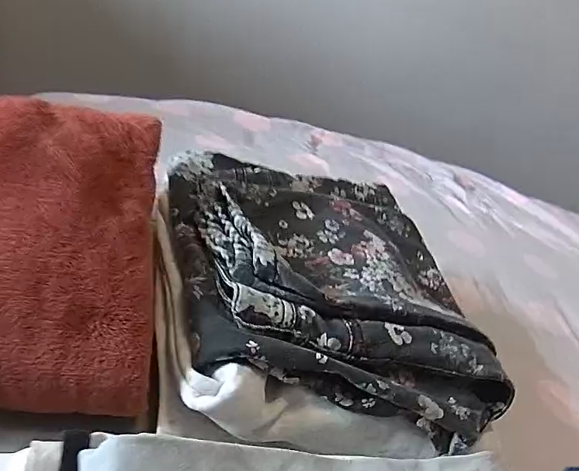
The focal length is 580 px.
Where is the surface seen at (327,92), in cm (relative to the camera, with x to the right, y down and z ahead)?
(13.7, -48.0, 191.7)

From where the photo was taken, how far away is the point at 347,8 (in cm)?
180.8

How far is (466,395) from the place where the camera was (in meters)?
0.367

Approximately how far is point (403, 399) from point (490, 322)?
16.38 inches

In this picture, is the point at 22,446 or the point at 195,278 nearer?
the point at 22,446

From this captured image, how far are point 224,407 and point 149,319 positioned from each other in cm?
6.7

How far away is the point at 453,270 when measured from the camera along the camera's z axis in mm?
796

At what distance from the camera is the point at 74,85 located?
5.952ft

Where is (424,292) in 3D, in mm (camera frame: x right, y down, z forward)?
(106, 41, 446)

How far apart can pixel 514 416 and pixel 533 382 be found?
8.4 cm

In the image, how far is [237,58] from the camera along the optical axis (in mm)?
1839

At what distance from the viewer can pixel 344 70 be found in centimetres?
189.3

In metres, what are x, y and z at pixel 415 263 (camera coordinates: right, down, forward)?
(0.108, 0.021, 0.488)

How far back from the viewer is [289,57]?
1856 mm

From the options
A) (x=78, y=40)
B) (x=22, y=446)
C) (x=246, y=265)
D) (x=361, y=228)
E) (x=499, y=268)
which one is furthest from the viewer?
(x=78, y=40)

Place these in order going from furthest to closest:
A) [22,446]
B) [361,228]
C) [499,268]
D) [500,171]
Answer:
[500,171] > [499,268] > [361,228] > [22,446]

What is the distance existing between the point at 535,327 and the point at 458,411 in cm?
44.9

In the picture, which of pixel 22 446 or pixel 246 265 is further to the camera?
pixel 246 265

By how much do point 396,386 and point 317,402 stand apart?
0.157 ft

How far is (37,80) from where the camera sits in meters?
1.789

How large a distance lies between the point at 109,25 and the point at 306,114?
2.321 feet

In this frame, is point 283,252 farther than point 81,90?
No

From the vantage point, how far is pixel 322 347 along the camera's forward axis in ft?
1.073
